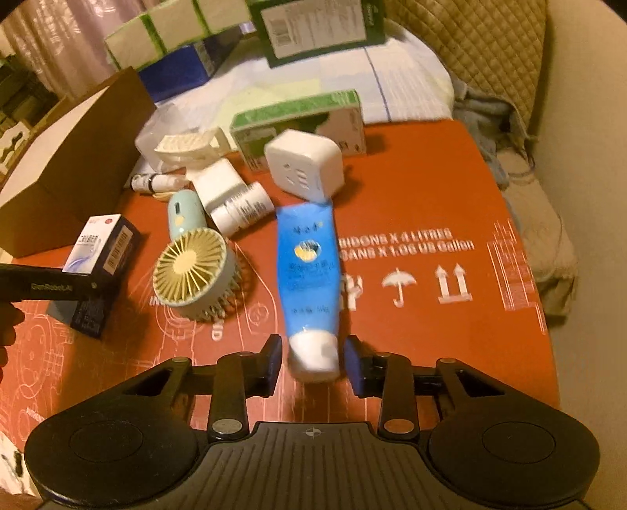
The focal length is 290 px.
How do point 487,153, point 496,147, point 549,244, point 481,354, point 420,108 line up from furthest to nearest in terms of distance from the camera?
1. point 496,147
2. point 487,153
3. point 549,244
4. point 420,108
5. point 481,354

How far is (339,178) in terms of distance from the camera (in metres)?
0.221

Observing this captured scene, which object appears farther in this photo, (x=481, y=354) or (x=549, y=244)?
(x=549, y=244)

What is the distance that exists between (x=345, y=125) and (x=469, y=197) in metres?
0.121

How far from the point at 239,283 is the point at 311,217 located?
0.074 m

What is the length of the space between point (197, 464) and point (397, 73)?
433 mm

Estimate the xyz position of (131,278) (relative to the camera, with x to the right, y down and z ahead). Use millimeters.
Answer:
(-175, 6, 246)

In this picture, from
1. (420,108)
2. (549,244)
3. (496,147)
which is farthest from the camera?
(496,147)

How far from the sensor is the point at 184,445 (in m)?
0.048

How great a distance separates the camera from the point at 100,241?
0.221m

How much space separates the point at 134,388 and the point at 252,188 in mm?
185

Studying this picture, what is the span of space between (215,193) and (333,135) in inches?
4.45

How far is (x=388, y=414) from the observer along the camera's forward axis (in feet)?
0.207

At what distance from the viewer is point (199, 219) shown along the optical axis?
22.4 centimetres

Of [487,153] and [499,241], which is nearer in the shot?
[499,241]

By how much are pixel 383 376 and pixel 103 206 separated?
1.207ft

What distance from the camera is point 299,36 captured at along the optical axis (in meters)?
0.350

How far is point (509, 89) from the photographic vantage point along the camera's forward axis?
1.629 feet

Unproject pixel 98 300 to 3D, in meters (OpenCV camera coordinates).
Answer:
(-0.202, 0.027, 0.223)

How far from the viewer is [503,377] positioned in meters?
0.146

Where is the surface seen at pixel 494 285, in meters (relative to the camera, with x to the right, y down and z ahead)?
(0.125, 0.009, 0.175)

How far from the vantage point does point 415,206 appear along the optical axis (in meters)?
0.218
